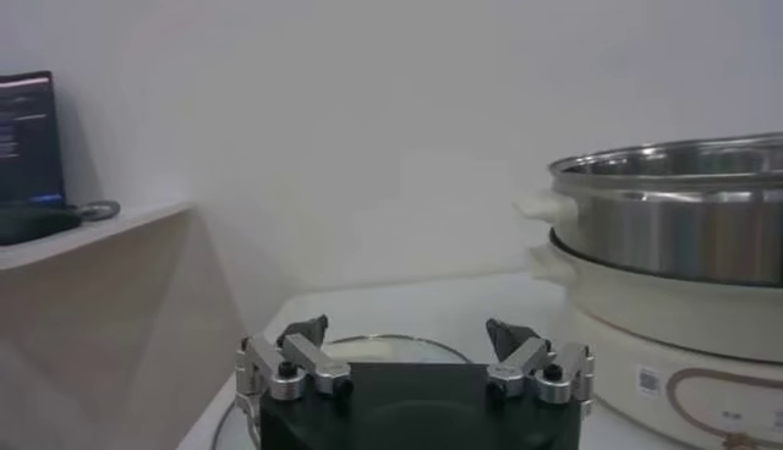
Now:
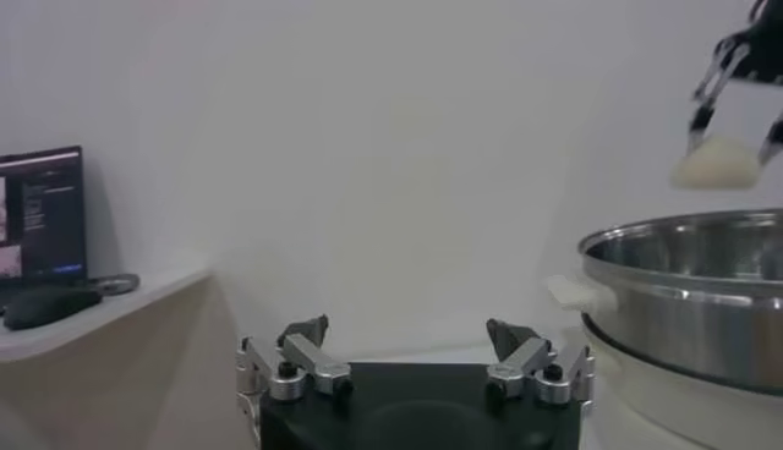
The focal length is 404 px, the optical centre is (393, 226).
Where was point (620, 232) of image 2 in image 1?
[592, 160]
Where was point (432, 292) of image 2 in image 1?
[413, 227]
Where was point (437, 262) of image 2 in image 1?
[418, 196]
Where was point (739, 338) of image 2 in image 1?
[688, 233]
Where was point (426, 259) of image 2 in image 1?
[407, 194]
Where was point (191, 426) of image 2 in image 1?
[179, 355]
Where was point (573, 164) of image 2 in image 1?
[556, 98]
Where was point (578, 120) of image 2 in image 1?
[564, 52]
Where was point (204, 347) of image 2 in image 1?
[189, 280]
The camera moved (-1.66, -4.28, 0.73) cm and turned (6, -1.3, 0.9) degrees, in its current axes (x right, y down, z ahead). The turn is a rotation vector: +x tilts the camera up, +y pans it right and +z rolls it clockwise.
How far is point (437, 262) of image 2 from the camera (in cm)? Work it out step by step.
In image 1: (418, 196)
Lens distortion: small
Without the rotation = (418, 196) rotated by (-6, 1.3, -0.9) degrees = (427, 238)
Disparity in y = 238 − 262 = -24 px
Pixels from centre = 238 − 226 = 12 px
Depth = (focal length × move down − pixels from centre × move ahead) ÷ disparity = (404 × (-4.28) − 12 × 0.73) ÷ (-24) = (-1729.12 − 8.76) ÷ (-24) = -1737.88 ÷ (-24) = 72.4 cm
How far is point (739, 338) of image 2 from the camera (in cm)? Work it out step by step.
In image 1: (688, 233)
Lens distortion: small
Without the rotation = (688, 233) rotated by (-6, 1.3, -0.9) degrees = (705, 271)
Disparity in y = 271 − 338 = -67 px
Pixels from centre = 271 − 226 = 45 px
Depth = (focal length × move down − pixels from centre × move ahead) ÷ disparity = (404 × (-4.28) − 45 × 0.73) ÷ (-67) = (-1729.12 − 32.85) ÷ (-67) = -1761.97 ÷ (-67) = 26.3 cm
